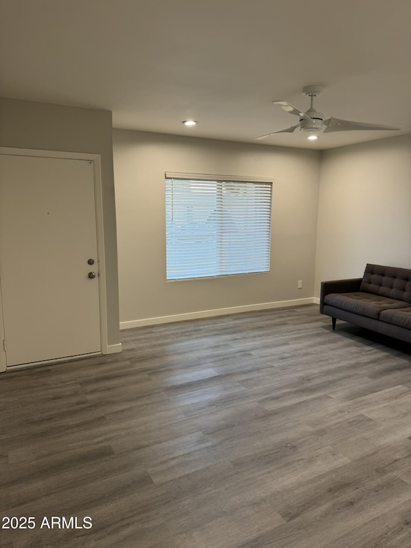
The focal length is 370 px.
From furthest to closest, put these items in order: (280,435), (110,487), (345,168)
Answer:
(345,168) > (280,435) > (110,487)

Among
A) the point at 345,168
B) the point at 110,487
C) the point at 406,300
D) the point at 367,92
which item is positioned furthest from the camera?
the point at 345,168

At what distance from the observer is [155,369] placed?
11.9ft

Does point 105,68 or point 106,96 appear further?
point 106,96

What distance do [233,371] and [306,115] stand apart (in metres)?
2.36

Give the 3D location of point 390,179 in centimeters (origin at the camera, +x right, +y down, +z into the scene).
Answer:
(250, -128, 500)

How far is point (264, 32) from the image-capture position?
82.7 inches

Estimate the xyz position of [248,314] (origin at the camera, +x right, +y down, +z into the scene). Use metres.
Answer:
(0.66, 0.62, 5.66)

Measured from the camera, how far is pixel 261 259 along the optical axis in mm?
5836

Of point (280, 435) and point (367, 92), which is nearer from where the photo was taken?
point (280, 435)

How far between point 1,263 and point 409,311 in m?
4.16

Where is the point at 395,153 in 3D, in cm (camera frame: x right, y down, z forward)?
(253, -161, 491)

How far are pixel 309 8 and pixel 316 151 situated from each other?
441 centimetres

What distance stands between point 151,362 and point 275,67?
2.85 meters

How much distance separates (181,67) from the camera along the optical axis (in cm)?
260

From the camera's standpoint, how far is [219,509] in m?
1.90

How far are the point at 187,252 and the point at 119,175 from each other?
54.3 inches

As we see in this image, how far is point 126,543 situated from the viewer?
1.70 meters

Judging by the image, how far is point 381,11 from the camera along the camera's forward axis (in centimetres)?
186

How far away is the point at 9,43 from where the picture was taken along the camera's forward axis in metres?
2.26

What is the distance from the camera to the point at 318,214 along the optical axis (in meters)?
6.21

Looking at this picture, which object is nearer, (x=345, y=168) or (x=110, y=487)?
(x=110, y=487)

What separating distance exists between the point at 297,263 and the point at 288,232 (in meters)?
0.56
